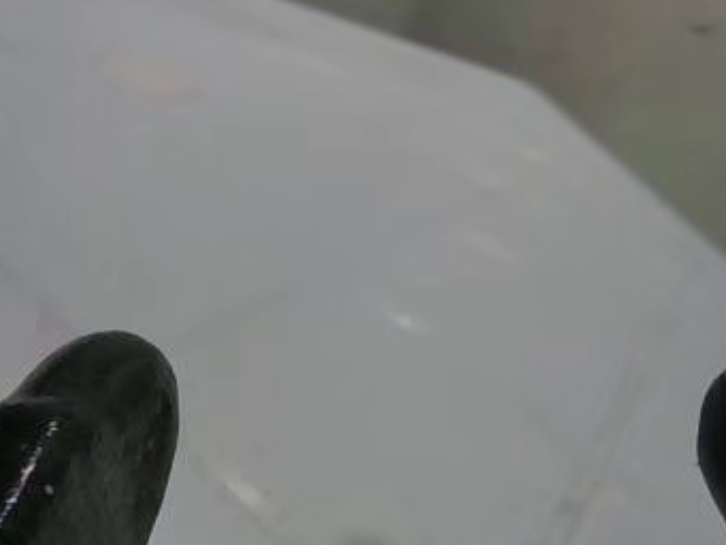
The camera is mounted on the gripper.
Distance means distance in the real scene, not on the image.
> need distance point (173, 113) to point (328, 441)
228 mm
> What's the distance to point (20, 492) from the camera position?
66 mm
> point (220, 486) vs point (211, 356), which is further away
point (211, 356)
